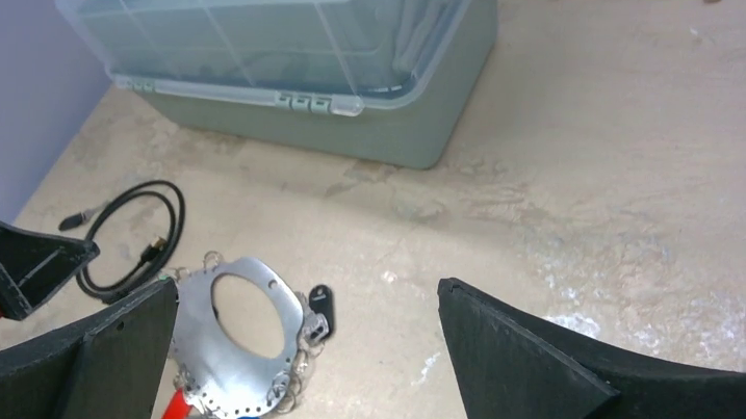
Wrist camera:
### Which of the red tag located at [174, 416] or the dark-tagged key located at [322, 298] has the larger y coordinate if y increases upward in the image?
The dark-tagged key

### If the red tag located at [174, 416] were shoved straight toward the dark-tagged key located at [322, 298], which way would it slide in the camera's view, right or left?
Right

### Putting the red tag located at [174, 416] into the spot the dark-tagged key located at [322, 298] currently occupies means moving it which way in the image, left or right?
Right

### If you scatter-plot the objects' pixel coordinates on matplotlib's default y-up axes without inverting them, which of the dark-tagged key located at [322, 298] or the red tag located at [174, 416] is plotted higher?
The red tag

